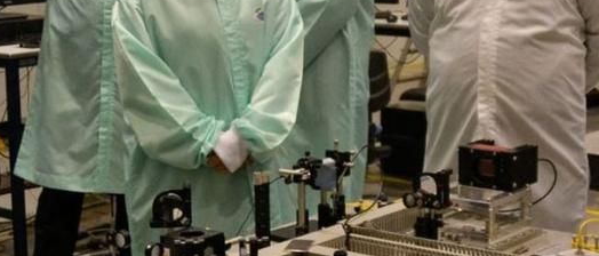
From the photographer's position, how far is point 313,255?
200 cm

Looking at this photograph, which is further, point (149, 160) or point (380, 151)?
point (380, 151)

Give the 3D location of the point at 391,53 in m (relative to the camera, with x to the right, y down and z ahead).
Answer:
(0.56, -0.45, 7.57)

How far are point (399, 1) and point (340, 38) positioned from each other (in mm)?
2484

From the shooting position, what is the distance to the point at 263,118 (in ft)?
8.44

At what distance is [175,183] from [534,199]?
74cm

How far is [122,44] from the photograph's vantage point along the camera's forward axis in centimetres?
258

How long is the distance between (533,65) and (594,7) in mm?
193

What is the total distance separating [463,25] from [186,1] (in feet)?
2.06

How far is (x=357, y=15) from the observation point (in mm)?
3733

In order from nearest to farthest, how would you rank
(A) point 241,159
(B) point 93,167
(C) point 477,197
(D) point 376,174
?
(C) point 477,197
(A) point 241,159
(B) point 93,167
(D) point 376,174

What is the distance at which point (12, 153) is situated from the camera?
4631 millimetres

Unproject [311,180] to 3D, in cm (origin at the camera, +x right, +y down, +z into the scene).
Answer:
(2, 9, 218)

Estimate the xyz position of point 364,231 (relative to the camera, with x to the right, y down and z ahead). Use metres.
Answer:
(0.11, 0.17, 2.12)

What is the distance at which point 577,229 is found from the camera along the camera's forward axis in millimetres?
2690

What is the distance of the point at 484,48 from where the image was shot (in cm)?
277

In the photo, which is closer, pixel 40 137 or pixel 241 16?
pixel 241 16

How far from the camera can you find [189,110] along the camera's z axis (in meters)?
2.54

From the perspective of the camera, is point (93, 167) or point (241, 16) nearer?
point (241, 16)

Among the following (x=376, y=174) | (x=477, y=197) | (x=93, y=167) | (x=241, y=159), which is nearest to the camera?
(x=477, y=197)

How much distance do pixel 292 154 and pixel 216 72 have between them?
895 mm

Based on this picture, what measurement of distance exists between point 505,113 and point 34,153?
1.61 meters

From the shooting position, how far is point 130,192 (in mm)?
2708
